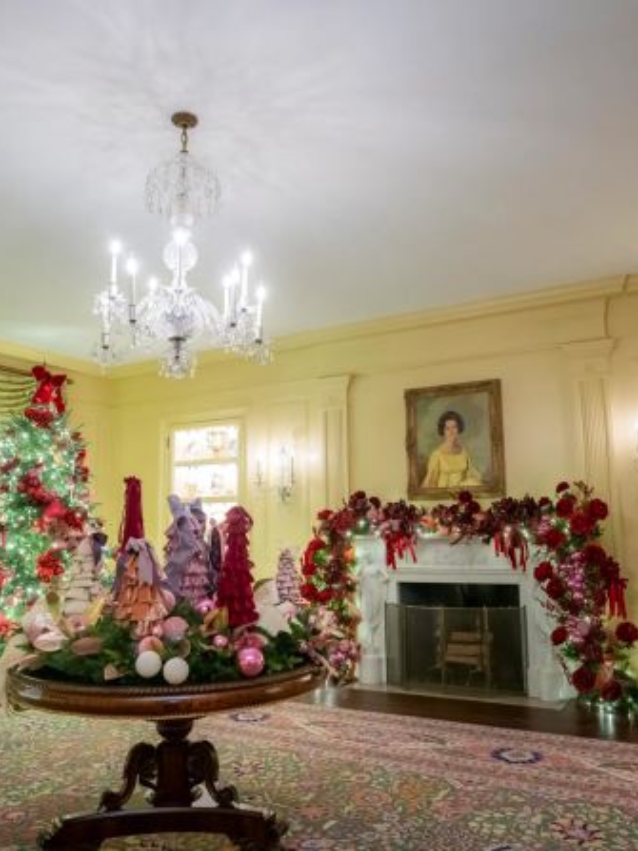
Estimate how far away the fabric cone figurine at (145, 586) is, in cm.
251.2
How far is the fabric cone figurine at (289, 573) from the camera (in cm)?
288.5
